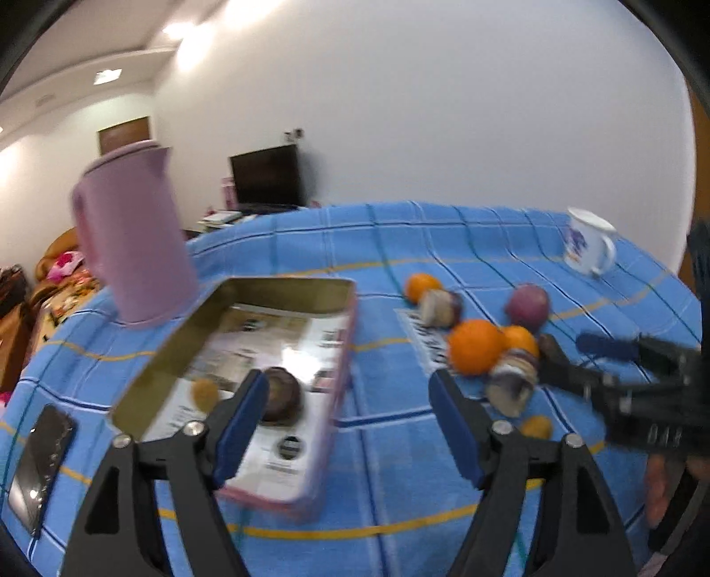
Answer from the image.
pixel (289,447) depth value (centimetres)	16.0
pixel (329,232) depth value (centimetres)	40.0
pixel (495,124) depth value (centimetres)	95.2
